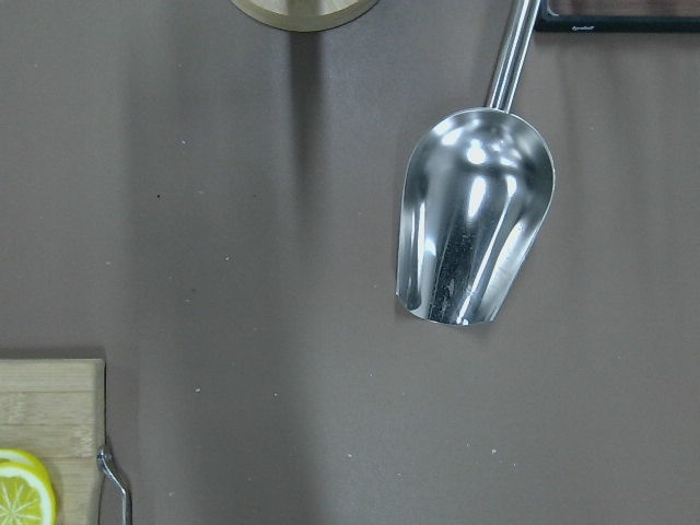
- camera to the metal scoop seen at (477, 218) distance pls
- ~34.5 centimeters
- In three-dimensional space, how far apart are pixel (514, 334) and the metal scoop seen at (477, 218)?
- ~9.3 centimeters
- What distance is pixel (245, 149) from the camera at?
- ~37.4 centimeters
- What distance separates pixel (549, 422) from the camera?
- ~36.7 centimeters
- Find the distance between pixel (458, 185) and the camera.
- ~34.5 centimeters
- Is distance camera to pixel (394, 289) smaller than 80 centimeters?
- Yes
